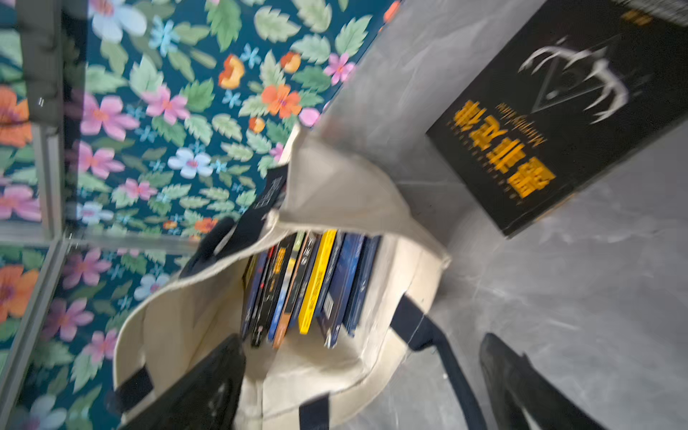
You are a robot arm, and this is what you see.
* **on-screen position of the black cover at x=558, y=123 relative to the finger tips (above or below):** Above.
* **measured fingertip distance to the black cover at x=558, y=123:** 24 centimeters.
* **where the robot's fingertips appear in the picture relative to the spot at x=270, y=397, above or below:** Above.
